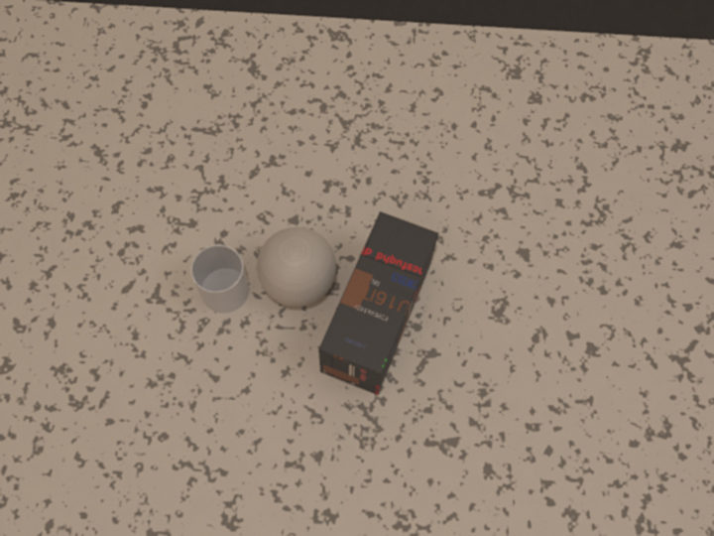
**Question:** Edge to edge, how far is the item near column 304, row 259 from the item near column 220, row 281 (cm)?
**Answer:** 1 cm

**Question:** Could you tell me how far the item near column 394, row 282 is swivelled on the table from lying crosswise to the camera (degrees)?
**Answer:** 68 degrees

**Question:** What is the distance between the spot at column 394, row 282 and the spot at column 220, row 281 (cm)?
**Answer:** 16 cm

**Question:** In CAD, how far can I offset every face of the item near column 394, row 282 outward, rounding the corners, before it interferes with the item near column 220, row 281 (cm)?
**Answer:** 8 cm

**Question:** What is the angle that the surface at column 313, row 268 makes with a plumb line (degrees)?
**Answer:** 52 degrees

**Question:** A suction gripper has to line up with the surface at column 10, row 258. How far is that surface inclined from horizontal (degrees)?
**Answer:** 0 degrees

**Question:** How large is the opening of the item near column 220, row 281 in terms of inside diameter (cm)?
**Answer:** 4 cm

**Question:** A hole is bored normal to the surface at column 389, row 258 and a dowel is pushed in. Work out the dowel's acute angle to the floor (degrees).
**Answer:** 90 degrees

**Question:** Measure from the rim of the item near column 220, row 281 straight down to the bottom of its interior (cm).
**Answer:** 5 cm

